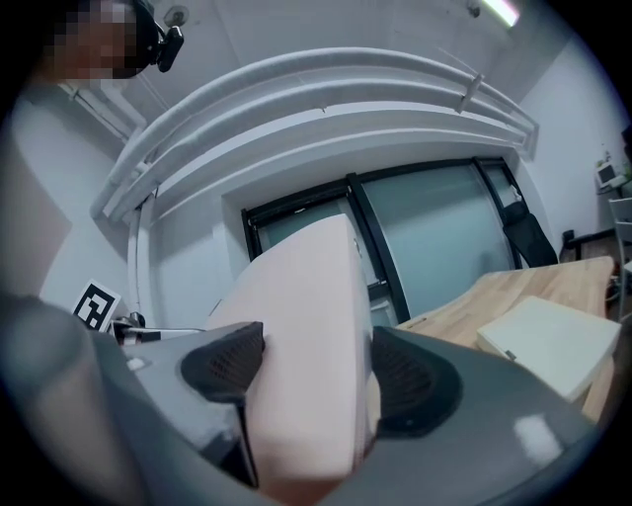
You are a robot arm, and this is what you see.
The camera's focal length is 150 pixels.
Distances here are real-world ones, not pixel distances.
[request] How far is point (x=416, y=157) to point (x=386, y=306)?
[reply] It comes to 130.8 cm.
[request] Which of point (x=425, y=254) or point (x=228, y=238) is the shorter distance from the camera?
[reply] point (x=228, y=238)
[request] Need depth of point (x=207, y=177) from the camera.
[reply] I'd say 90.5 cm.
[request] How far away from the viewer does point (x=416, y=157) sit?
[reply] 106.3 cm from the camera.
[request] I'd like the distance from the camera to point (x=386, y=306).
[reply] 100.9 cm from the camera.
